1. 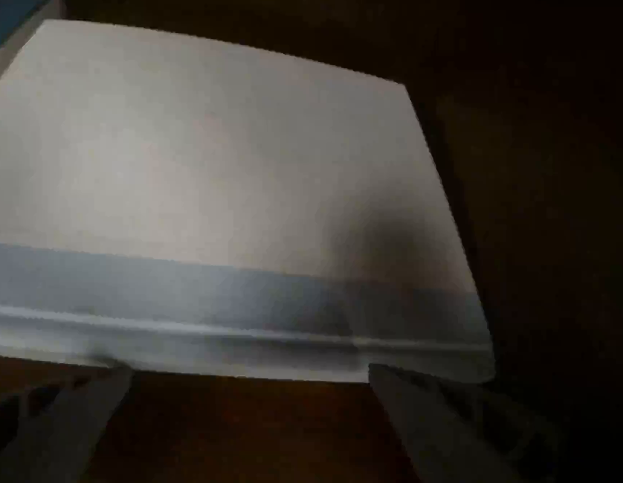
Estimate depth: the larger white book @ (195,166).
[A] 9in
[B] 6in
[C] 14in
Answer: B
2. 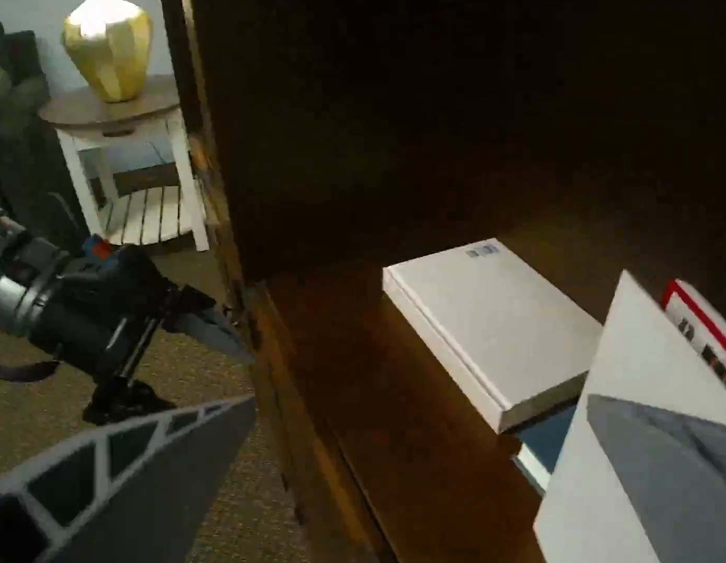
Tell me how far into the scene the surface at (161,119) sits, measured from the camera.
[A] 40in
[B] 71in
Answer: B
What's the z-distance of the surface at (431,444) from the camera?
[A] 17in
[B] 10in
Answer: A
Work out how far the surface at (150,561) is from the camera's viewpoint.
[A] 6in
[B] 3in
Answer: B
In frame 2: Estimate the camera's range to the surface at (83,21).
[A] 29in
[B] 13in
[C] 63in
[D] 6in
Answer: C
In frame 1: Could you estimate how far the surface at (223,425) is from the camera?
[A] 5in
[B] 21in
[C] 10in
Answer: A
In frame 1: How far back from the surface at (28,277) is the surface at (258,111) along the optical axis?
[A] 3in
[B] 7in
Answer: A
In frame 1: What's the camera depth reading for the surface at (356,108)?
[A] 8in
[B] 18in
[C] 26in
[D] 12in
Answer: A
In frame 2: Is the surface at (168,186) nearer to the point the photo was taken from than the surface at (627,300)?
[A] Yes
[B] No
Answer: B
